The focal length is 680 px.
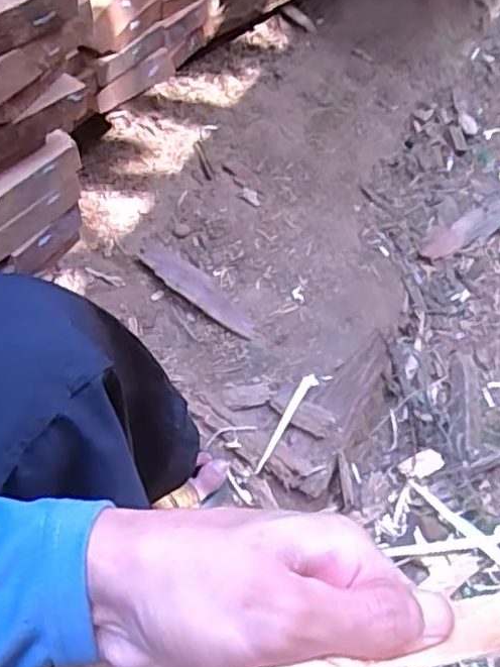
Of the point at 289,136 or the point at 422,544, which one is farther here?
the point at 289,136

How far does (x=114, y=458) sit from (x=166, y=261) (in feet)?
2.095

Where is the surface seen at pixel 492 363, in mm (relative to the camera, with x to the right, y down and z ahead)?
(355, 42, 1042)

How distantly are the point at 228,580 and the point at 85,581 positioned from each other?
54 mm

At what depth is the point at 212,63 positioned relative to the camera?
1.155 meters

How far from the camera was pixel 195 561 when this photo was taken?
229 mm

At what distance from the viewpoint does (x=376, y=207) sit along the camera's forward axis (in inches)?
45.35

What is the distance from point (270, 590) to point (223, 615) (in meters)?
0.017

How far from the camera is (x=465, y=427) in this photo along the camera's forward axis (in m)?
0.952

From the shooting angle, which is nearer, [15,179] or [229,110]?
[15,179]

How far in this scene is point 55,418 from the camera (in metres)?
0.297

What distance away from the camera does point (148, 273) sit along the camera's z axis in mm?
922

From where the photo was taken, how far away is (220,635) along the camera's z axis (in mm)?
218

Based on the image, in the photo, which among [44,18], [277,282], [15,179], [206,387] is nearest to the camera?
[44,18]

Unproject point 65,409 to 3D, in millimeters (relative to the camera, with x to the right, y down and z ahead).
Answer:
(-83, 33, 299)

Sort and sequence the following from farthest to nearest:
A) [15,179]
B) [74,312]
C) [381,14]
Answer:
[381,14] > [15,179] > [74,312]

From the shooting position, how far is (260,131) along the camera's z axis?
1121 millimetres

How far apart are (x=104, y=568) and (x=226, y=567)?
4.3cm

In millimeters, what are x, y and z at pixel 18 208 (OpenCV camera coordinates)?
(-194, -105, 548)

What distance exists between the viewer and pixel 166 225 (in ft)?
3.172

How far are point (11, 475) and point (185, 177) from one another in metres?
0.792

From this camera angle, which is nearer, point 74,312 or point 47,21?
point 74,312

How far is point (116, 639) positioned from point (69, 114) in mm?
411
